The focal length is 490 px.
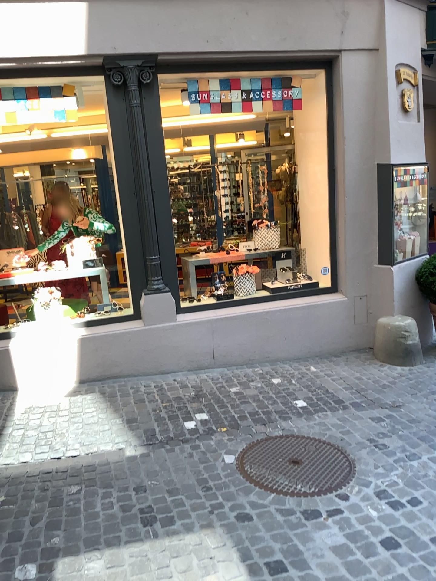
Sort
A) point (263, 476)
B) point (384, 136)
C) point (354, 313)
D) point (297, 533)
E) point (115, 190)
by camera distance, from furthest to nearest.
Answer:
point (354, 313), point (384, 136), point (115, 190), point (263, 476), point (297, 533)

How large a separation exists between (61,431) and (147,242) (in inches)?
70.5

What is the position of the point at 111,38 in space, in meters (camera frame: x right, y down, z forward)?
(-0.86, -2.01, 3.90)

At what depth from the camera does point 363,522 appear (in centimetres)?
243

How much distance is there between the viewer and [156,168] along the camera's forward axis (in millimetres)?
4336

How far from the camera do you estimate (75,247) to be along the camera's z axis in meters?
4.97

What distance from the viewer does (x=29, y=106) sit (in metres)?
4.02

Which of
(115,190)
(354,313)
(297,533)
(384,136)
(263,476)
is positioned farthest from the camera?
(354,313)

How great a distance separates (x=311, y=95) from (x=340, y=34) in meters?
0.62

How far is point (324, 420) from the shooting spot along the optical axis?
3.61 m

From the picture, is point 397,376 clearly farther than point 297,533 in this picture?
Yes

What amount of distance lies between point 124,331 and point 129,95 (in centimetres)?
206

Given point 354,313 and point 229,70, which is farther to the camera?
point 354,313

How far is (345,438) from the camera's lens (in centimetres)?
332

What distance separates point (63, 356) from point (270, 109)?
2.98 metres

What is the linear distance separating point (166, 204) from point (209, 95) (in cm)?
104

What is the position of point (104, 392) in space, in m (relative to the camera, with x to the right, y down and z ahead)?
(-0.98, 0.89, 4.17)

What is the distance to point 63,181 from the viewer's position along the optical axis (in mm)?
4684

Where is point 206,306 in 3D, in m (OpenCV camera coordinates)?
(-0.12, 0.17, 4.74)

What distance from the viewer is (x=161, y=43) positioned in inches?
157

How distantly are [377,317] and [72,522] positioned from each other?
3.52m

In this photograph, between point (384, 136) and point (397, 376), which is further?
point (384, 136)

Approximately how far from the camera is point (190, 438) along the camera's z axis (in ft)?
11.1
